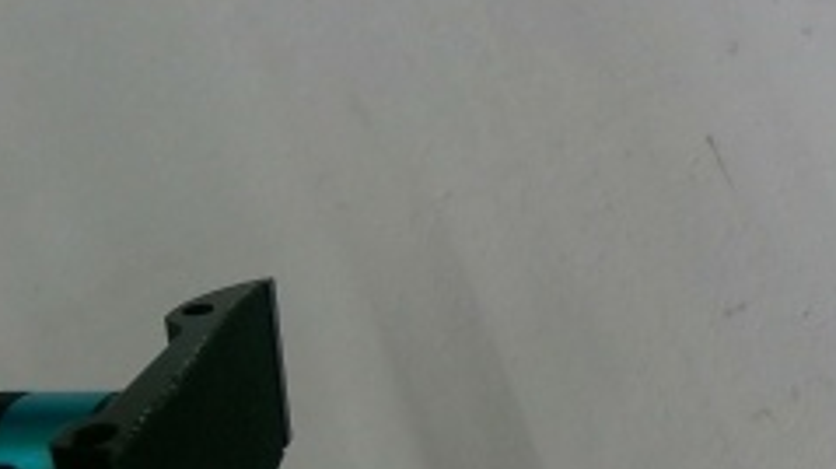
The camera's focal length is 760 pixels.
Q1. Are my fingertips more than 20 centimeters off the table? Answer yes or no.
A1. No.

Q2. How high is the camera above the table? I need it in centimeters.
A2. ~19.1 centimeters.

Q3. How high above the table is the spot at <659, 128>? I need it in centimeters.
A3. ~0.0 centimeters.

